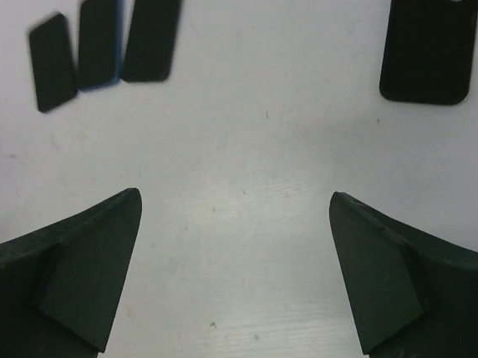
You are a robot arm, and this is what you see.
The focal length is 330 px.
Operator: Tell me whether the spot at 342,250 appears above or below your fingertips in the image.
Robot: Below.
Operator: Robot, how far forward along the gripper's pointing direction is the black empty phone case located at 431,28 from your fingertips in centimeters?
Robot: 21.1 cm.
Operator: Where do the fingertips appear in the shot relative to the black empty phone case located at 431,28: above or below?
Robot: Below.
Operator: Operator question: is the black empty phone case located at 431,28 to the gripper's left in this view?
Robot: No.
